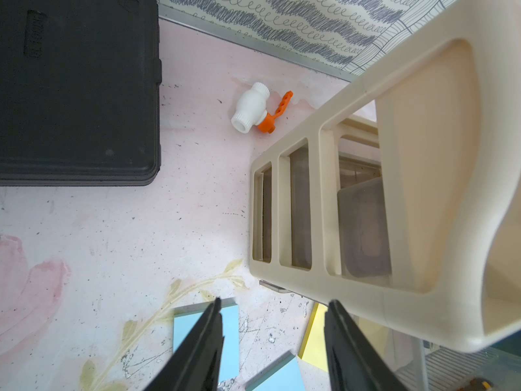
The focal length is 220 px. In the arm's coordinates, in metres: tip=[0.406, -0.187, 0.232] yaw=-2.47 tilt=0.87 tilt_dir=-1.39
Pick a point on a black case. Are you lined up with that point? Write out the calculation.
Black case: at (64, 64)
Going straight down, the gripper lands at: (193, 276)
Offset right in the image ~ -0.139 m
Offset up in the image ~ 0.180 m
Image right, in the arm's axes = (cos(yaw), sin(yaw)) = (cos(-2.47), sin(-2.47)) = (-0.783, -0.622)
Image up, in the arm's axes = (-sin(yaw), cos(yaw)) = (0.622, -0.783)
Move = offset right * image right + offset up * image up = -0.139 * (-0.783, -0.622) + 0.180 * (0.622, -0.783) = (0.221, -0.054) m
Goal = tip + move = (0.406, -0.187) + (0.221, -0.054) = (0.627, -0.241) m
Distance to move = sqrt(0.221**2 + (-0.054)**2) = 0.228 m
Lined up (within 0.02 m)? 0.228 >= 0.02, so no
